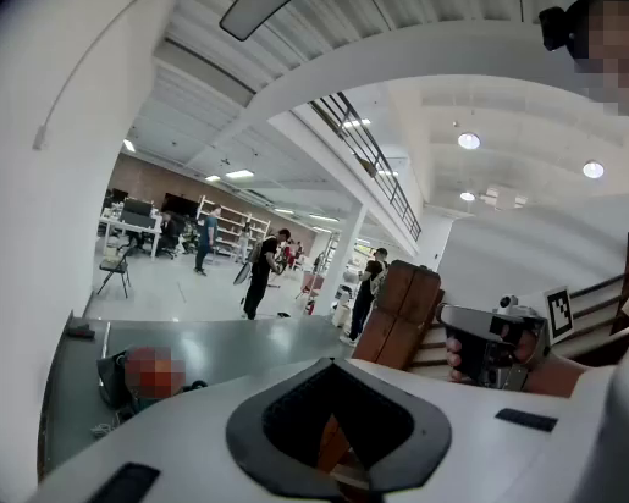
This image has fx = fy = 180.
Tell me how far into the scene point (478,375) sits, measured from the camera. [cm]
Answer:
16.7 cm
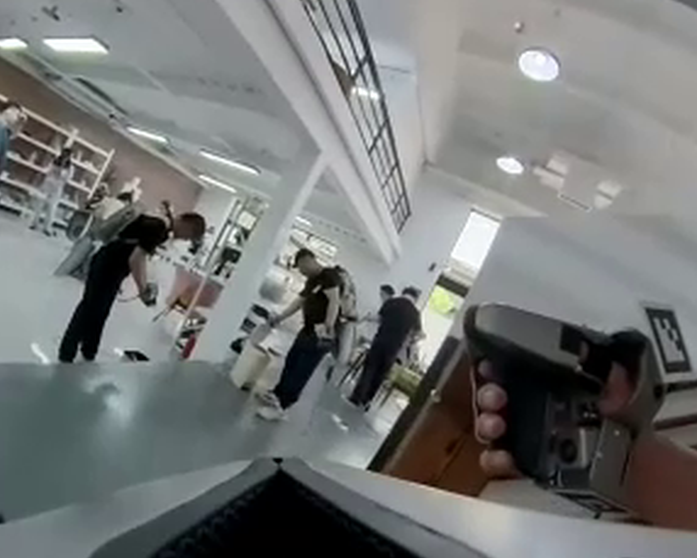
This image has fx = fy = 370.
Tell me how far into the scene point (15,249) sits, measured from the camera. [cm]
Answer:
373.0 cm
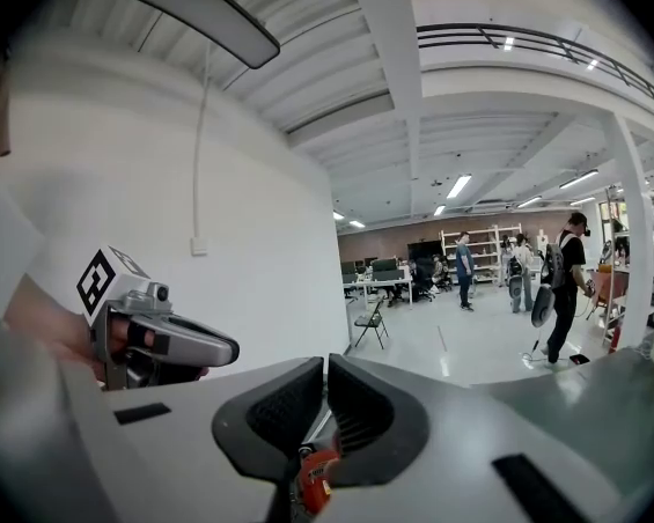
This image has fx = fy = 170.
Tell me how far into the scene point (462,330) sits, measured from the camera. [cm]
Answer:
245.5 cm
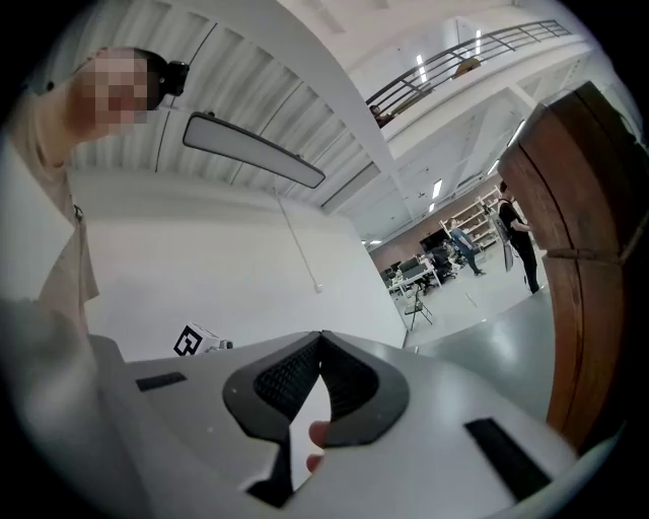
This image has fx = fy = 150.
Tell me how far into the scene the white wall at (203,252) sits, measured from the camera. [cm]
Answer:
86.1 cm
